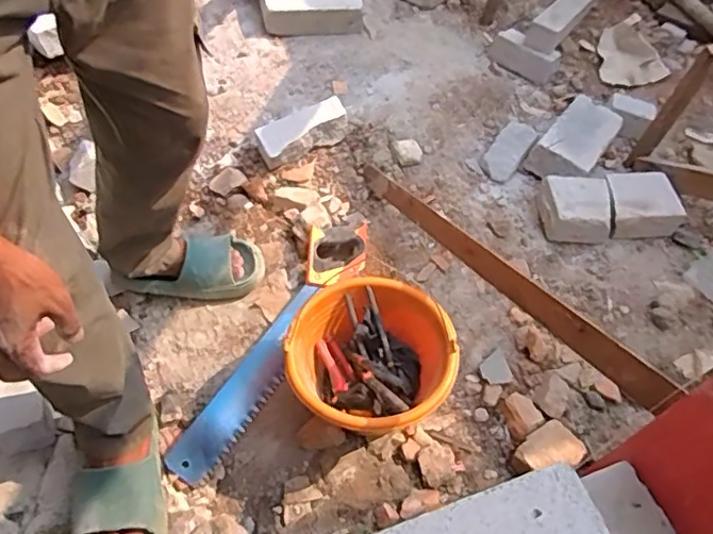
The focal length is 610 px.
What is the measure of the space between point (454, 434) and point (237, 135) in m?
0.82

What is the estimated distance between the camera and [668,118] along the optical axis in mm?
1368

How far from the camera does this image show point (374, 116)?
56.58 inches

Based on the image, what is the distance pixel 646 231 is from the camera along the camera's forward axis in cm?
128.3

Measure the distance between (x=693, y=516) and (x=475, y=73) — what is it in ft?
4.40

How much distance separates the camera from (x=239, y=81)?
1495 millimetres

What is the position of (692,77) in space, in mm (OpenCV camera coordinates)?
(715, -405, 1295)

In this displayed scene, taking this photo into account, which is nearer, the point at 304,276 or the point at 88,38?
the point at 88,38

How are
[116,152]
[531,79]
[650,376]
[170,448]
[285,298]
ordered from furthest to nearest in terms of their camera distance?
[531,79]
[285,298]
[170,448]
[116,152]
[650,376]

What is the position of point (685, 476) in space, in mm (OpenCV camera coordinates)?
(246, 156, 454)

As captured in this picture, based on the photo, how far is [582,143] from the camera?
4.526 feet

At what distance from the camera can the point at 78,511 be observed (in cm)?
85.4

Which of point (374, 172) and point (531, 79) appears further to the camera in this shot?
point (531, 79)

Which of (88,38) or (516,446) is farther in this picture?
(516,446)

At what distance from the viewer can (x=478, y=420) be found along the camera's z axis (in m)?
1.03

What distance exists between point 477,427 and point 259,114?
2.850 ft

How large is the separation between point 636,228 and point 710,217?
0.25 metres

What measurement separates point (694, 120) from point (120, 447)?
60.20 inches

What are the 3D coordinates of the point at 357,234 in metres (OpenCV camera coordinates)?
(0.001, -0.064, 1.194)

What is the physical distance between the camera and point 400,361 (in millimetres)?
993

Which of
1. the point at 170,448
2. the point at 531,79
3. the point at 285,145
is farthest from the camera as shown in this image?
the point at 531,79

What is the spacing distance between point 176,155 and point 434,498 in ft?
2.10

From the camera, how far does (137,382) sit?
0.92m
